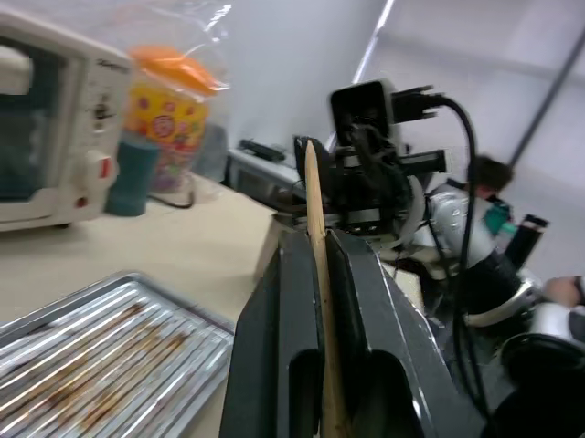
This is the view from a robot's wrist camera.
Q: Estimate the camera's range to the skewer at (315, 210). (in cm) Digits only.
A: 11
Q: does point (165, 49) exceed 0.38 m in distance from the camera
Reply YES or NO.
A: YES
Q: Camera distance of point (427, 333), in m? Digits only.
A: 0.06
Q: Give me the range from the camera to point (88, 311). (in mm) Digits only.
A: 289
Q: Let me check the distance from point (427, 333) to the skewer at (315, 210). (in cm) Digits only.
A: 6
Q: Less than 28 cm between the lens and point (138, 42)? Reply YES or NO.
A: NO
